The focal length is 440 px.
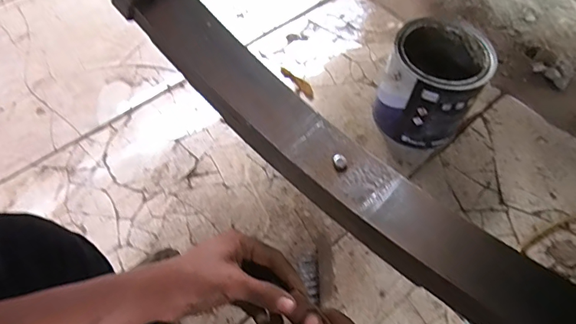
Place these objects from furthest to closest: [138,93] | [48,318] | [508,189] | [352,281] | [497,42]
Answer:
[497,42] → [138,93] → [508,189] → [352,281] → [48,318]

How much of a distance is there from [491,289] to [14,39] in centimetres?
86.2

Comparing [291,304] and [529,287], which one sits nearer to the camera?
[529,287]

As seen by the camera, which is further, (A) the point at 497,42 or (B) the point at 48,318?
(A) the point at 497,42

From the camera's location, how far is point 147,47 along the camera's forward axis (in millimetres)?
813

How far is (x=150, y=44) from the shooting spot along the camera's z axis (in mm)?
818

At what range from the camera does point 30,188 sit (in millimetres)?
646

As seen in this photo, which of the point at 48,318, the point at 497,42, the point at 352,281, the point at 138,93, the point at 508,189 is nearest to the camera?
the point at 48,318

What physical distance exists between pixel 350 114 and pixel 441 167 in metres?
0.176

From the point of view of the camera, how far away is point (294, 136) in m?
0.420

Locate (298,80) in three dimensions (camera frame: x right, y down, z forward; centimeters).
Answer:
(2.0, -14.8, 79.6)

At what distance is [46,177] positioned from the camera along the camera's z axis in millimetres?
660

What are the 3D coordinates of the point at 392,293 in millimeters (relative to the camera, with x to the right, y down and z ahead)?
(144, 181, 599)

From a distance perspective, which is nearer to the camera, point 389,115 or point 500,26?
point 389,115

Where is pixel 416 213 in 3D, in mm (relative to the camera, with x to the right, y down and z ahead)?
(114, 45, 386)

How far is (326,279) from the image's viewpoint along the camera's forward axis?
1.880 feet

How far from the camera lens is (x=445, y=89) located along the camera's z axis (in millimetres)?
601

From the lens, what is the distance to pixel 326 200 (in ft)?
1.323

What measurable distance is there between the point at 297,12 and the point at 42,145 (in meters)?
0.533

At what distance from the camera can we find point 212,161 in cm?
69.9

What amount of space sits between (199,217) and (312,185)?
0.962 ft

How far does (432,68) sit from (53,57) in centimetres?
66.7

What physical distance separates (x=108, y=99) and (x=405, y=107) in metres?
0.493
